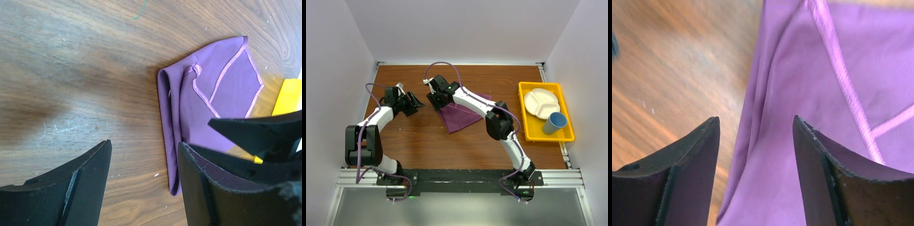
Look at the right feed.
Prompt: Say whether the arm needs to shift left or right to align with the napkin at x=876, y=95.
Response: right

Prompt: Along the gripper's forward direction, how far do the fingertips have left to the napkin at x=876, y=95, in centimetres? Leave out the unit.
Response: 4.2

